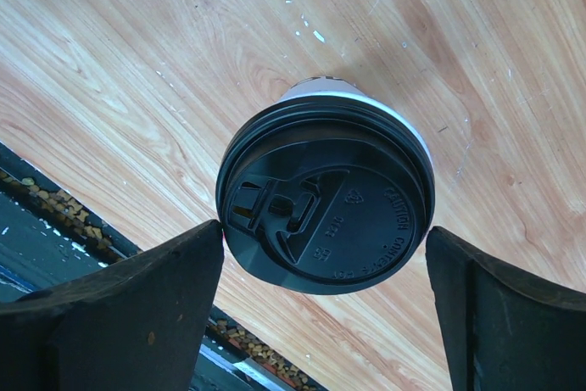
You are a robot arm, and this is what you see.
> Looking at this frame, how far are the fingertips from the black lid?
Around 1 inch to the black lid.
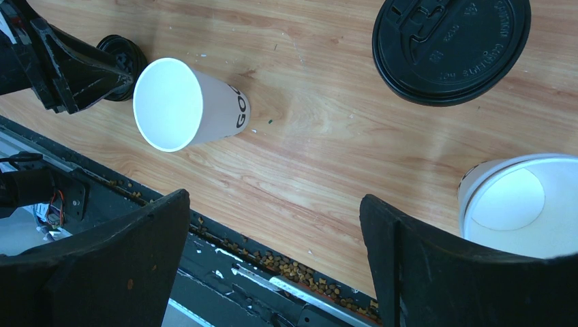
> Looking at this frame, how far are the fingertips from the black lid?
Around 6 inches to the black lid.
